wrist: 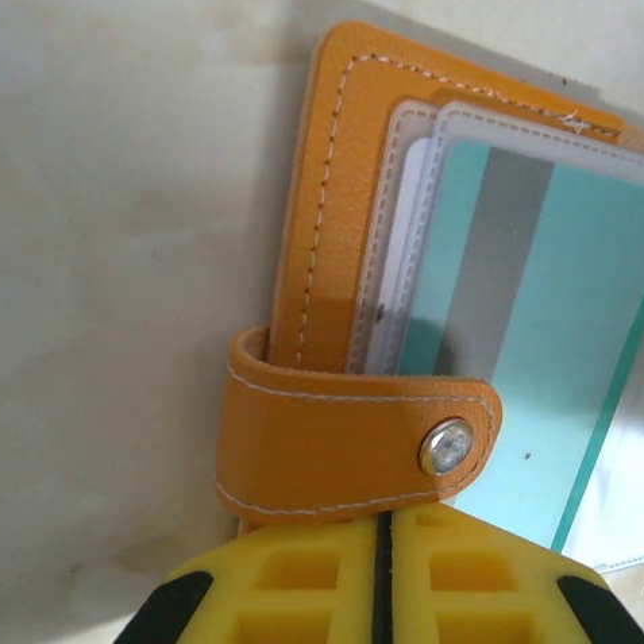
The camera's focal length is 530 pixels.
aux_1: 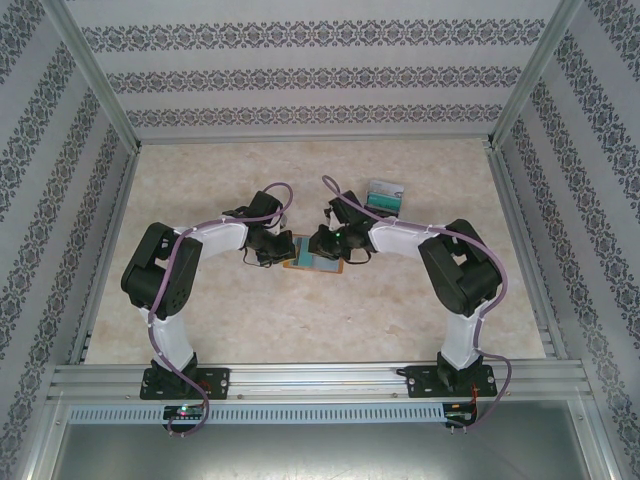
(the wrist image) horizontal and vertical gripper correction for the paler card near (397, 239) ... 0 inches to the right and 2 inches up
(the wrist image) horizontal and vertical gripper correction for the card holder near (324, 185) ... 0 inches to the left and 2 inches up
